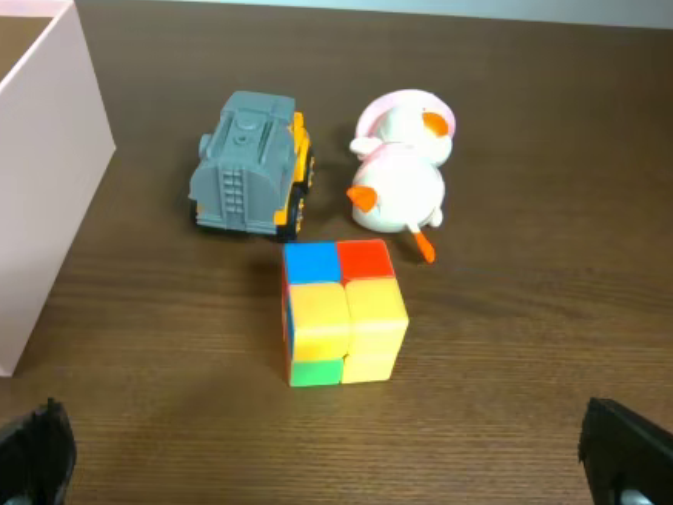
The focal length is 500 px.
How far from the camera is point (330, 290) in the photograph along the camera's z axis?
22.1 cm

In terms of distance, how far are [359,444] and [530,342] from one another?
0.112 metres

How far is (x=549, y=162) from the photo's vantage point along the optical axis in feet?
1.288

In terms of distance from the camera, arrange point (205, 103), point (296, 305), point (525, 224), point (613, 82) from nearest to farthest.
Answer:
point (296, 305), point (525, 224), point (205, 103), point (613, 82)

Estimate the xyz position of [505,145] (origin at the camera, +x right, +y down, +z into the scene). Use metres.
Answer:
(0.135, -0.086, 0.404)

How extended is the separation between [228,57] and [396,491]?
40.1 centimetres

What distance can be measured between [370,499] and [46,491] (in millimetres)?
155

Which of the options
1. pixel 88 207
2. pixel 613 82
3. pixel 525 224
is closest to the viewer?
pixel 88 207

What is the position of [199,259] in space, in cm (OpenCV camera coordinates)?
(-8.1, 0.4, 29.2)

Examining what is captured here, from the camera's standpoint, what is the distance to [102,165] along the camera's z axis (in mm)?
333

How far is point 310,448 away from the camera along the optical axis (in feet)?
0.731

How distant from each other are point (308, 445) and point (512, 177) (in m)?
0.252

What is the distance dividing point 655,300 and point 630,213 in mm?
82

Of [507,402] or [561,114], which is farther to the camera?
[561,114]

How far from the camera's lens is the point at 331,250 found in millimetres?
237

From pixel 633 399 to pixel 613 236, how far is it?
4.91 inches

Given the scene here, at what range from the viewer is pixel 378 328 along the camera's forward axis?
214mm

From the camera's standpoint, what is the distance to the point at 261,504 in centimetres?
20.5

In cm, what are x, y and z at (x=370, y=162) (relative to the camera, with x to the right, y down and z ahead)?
(2.0, -5.4, 29.8)

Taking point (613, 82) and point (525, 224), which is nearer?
point (525, 224)

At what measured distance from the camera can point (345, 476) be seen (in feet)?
0.709

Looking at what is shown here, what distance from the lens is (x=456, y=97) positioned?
44.8cm
